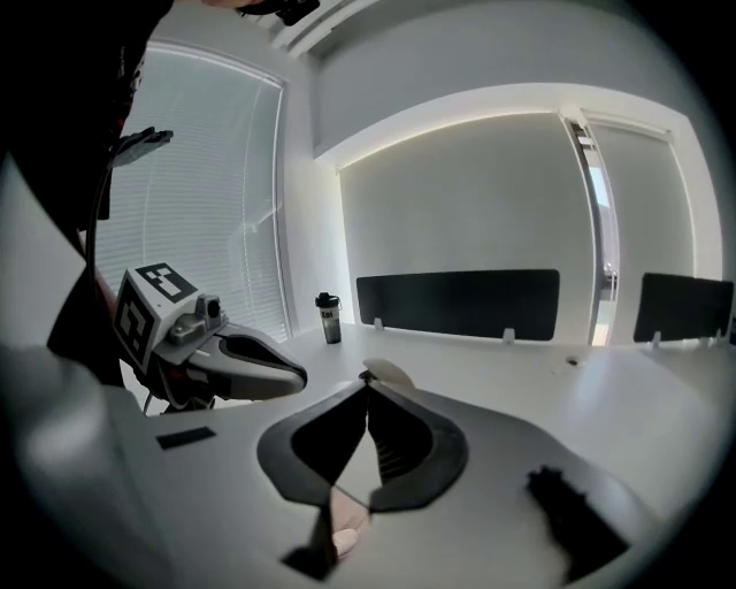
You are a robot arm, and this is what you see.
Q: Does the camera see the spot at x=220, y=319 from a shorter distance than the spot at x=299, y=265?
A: yes
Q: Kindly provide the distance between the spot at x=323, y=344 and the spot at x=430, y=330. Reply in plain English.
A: My estimate is 0.441 metres.
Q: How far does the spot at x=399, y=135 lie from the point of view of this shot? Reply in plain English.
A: Its depth is about 0.740 metres.
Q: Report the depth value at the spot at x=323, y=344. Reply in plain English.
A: Estimated at 0.681 metres.
